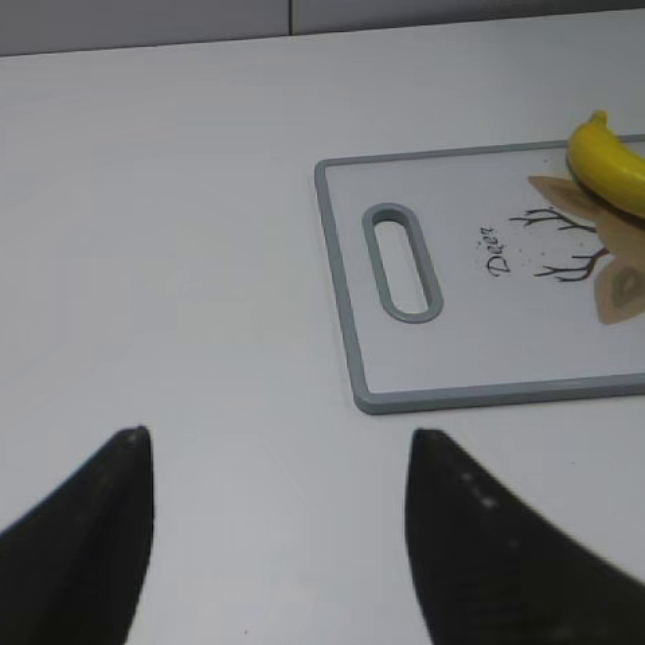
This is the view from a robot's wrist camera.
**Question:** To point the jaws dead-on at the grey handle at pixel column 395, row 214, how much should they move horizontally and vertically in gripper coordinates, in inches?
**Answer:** right 3.5, down 1.4

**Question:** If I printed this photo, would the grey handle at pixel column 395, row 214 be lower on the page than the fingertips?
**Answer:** no

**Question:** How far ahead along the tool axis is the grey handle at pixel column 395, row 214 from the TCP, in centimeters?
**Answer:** 37.4

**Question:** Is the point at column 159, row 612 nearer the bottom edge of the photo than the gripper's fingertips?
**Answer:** yes

